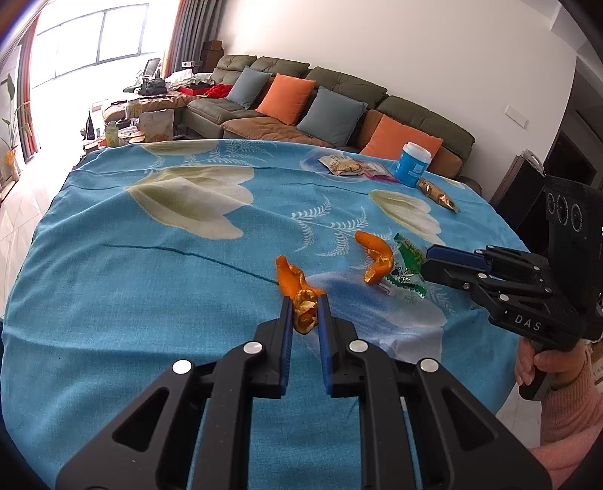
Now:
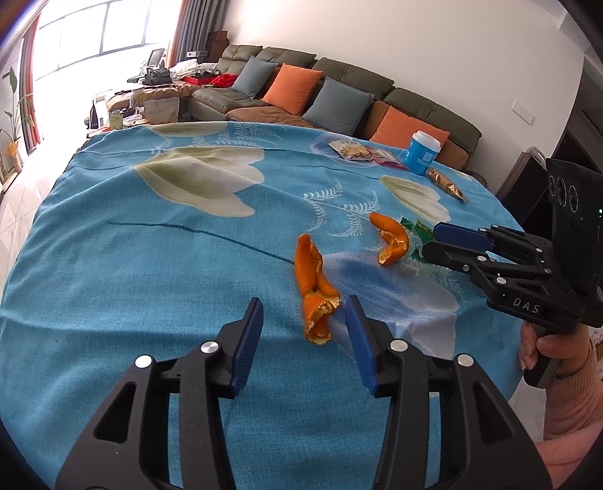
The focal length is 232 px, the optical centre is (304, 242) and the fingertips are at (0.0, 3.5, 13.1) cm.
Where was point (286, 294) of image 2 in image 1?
[272, 315]
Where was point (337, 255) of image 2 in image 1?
[323, 275]
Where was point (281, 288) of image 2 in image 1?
[268, 309]
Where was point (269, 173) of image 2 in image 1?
[258, 192]
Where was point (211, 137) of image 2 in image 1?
[203, 155]
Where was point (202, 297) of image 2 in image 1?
[193, 319]
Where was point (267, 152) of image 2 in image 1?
[257, 170]
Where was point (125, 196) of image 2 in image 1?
[119, 219]
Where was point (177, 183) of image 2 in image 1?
[169, 205]
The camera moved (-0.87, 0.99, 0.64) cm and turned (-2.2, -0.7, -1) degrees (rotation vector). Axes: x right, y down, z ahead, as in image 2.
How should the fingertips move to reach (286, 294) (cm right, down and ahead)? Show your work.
Same point in image 1: (272, 315)
Lens distortion: small
With the camera's turn undone = (272, 315) rotated by (2.2, 0.7, 1) degrees = (274, 305)
Parallax in x = 274 - 286 = -12 px
Pixels from centre = 274 - 304 = -30 px
Depth = (focal length × move right - pixels from centre × move ahead) / parallax = (232 × (-0.87) - (-30) × 0.64) / (-12) = (-201.84 - (-19.2)) / (-12) = -182.64 / (-12) = 15.2 cm
Right of the camera = (x - centre x) × depth / focal length = (286 - 304) × 15.2 / 232 = -1.2 cm
Down from the camera = (y - centre y) × depth / focal length = (294 - 242) × 15.2 / 232 = 3.4 cm
From the fingertips = (right, down, depth) - fingertips = (-1.2, 3.4, 15.2) - (0.0, 3.5, 13.1) = (-1.2, -0.1, 2.1) cm
Between the fingers? no
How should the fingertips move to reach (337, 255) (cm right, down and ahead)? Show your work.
Same point in image 1: (323, 275)
Lens distortion: small
With the camera's turn undone = (323, 275) rotated by (2.2, 0.7, 1) degrees = (325, 266)
Parallax in x = 325 - 337 = -12 px
Pixels from centre = 325 - 304 = 21 px
Depth = (focal length × move right - pixels from centre × move ahead) / parallax = (232 × (-0.87) - 21 × 0.64) / (-12) = (-201.84 - 13.44) / (-12) = -215.28 / (-12) = 17.9 cm
Right of the camera = (x - centre x) × depth / focal length = (337 - 304) × 17.9 / 232 = 2.5 cm
Down from the camera = (y - centre y) × depth / focal length = (255 - 242) × 17.9 / 232 = 1.0 cm
From the fingertips = (right, down, depth) - fingertips = (2.5, 1.0, 17.9) - (0.0, 3.5, 13.1) = (2.5, -2.5, 4.8) cm
Between the fingers? no
